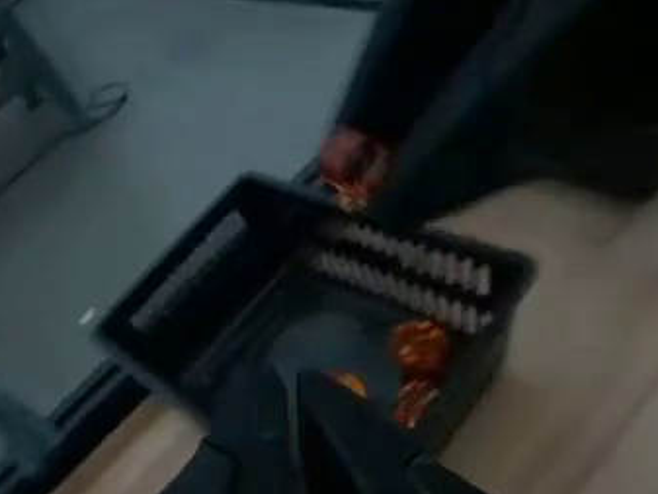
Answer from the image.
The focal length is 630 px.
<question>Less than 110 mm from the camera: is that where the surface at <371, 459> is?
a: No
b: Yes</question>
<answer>b</answer>
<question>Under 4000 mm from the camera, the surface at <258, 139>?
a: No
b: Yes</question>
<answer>b</answer>
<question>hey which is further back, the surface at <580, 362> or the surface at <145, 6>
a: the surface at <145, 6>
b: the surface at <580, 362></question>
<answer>a</answer>
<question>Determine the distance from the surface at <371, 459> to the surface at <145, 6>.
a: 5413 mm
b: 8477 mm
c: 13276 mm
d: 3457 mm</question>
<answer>d</answer>
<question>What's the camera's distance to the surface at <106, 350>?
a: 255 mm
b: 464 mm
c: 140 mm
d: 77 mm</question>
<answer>a</answer>
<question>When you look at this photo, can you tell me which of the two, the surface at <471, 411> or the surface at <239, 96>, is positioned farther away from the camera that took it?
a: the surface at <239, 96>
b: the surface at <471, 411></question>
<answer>a</answer>
